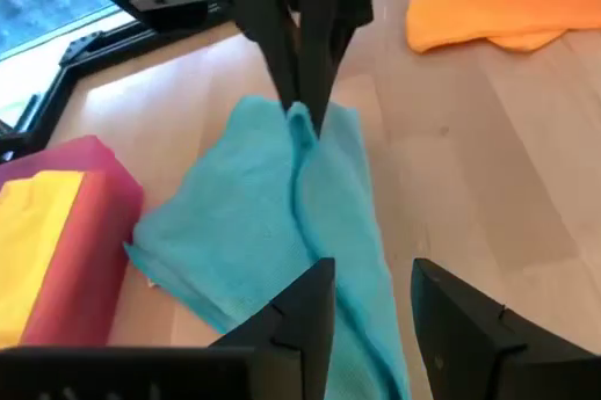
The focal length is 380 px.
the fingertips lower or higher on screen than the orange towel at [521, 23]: Lower
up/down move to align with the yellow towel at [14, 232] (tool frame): Down 2.4 in
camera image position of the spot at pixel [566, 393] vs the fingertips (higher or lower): Lower
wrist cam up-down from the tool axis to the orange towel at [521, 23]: Up 3.9 in
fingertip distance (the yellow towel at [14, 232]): 13.1 in
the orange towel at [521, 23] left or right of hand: Right
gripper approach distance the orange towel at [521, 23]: 10.5 in
